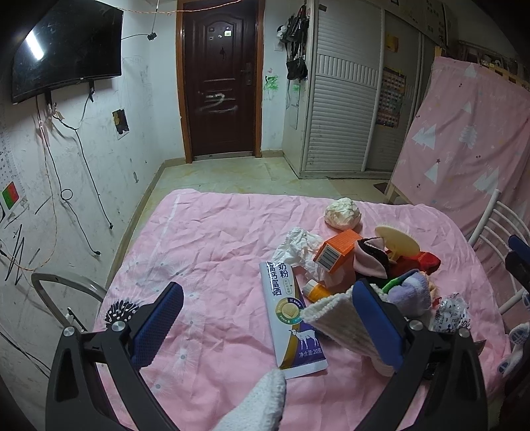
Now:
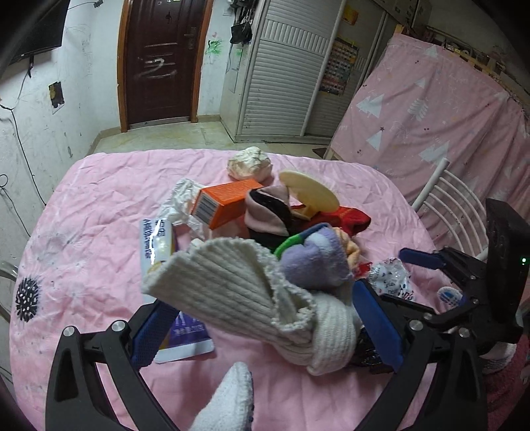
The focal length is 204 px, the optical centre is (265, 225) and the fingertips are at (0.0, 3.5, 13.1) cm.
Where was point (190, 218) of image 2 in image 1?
[307, 263]
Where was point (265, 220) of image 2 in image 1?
[371, 267]
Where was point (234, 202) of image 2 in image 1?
[348, 252]
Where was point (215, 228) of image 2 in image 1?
[332, 272]
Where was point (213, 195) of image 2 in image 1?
[335, 247]
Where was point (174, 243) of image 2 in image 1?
[295, 283]
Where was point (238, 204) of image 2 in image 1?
[349, 253]
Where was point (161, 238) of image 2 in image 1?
[285, 279]
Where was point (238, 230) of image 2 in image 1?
[344, 272]
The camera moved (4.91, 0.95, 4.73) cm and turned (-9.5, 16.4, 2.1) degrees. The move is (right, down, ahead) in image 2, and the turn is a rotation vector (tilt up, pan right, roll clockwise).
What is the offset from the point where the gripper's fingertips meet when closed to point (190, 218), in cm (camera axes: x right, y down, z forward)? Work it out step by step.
In image 1: (307, 263)
Lens distortion: too large to triangulate
Estimated depth ≈ 17.4 cm
Right of the camera ≈ -6.7 cm
Down from the camera ≈ -0.6 cm
From the fingertips = (right, down, depth) - fingertips = (-6.7, -0.6, 17.4) - (0.0, 3.5, 13.1) = (-6.7, -4.1, 4.3) cm
Is that point where the fingertips would close? no
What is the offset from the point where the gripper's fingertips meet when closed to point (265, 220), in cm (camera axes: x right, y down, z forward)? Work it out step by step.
In image 1: (371, 267)
Lens distortion: too large to triangulate
Estimated depth ≈ 15.6 cm
Right of the camera = (x - centre x) · depth / focal length = (265 - 265) · 15.6 / 204 = 0.0 cm
Down from the camera = (y - centre y) · depth / focal length = (220 - 225) · 15.6 / 204 = -0.4 cm
From the fingertips = (right, down, depth) - fingertips = (0.0, -0.4, 15.6) - (0.0, 3.5, 13.1) = (0.0, -3.9, 2.5) cm
Is that point where the fingertips would close? no
